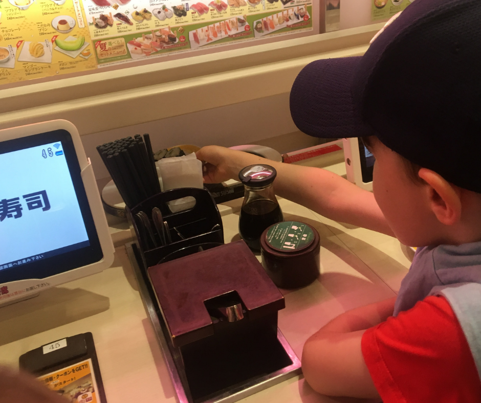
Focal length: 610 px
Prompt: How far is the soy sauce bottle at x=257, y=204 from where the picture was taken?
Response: 97.0 centimeters

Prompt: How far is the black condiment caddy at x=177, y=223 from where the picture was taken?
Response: 94.6 centimeters

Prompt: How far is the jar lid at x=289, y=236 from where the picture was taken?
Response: 90.5 centimeters

